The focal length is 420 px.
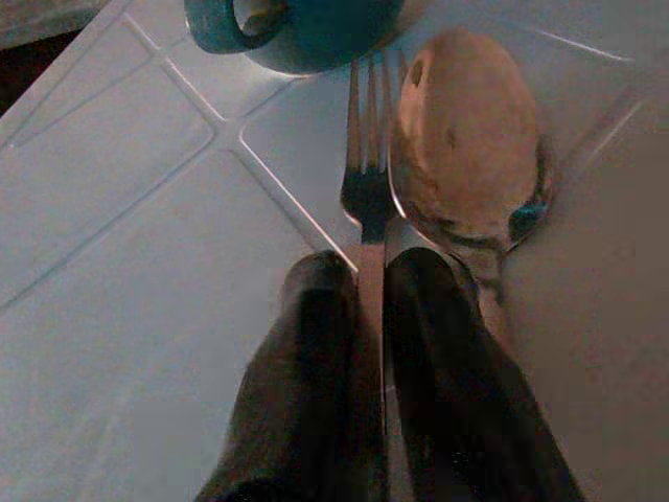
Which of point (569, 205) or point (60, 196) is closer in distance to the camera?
point (569, 205)

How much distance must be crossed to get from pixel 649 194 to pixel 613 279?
28mm

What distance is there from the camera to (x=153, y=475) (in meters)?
0.10

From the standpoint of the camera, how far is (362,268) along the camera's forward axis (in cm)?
10.2

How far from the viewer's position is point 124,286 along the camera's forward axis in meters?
0.14

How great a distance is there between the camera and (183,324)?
4.77 inches

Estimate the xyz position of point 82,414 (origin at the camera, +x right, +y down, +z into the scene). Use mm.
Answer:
(-69, 46, 114)

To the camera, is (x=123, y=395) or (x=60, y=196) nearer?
(x=123, y=395)

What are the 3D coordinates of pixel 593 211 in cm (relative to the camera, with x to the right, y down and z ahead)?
(6.6, -0.9, 10.7)

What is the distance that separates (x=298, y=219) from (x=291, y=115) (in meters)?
0.05

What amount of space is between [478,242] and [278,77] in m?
0.11

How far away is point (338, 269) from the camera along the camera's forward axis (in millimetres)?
97

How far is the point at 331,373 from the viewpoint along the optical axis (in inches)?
2.54

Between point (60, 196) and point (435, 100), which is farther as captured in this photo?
point (60, 196)

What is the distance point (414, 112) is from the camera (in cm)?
11.8

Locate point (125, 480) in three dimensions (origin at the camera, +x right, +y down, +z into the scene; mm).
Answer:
(-50, 56, 101)

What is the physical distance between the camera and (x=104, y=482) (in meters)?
0.10

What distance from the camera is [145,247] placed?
0.14 m

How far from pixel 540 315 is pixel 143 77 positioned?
20.6cm

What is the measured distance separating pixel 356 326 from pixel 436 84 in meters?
0.07
